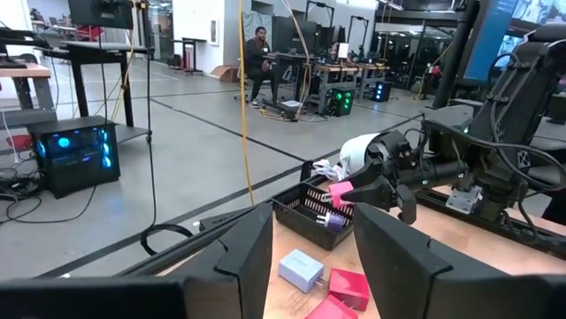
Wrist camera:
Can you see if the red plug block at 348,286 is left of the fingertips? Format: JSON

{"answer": false}

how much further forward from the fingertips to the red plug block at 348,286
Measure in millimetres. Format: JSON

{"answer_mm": 223}

